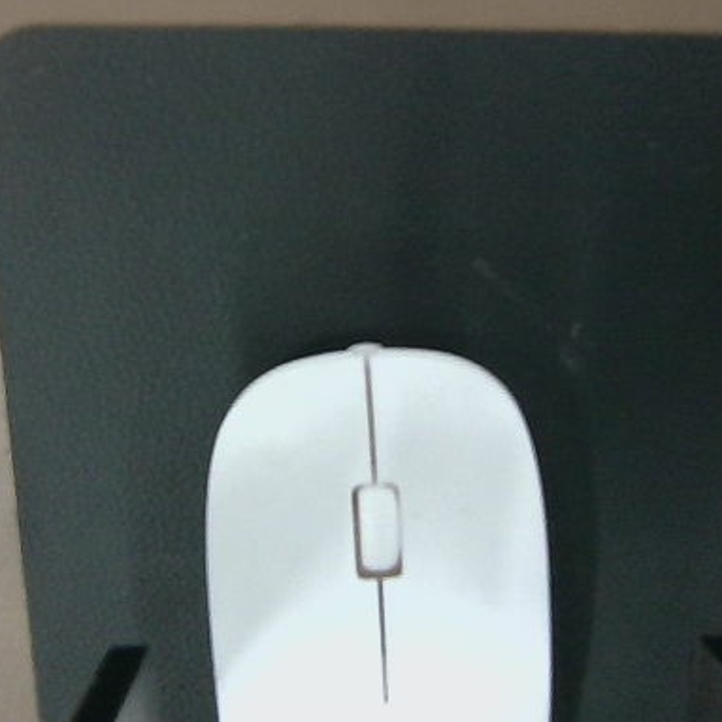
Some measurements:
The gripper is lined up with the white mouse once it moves 0.3 inches left and 0.9 inches up.
